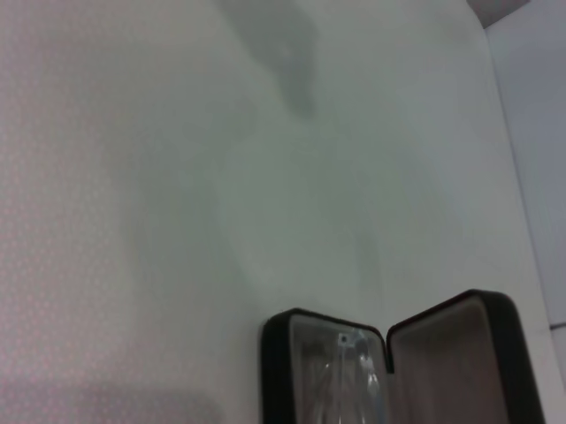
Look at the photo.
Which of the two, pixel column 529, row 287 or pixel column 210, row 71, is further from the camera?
Pixel column 529, row 287.

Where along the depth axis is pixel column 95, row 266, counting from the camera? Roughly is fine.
Approximately 17cm.

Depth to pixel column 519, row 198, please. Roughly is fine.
Approximately 48cm.

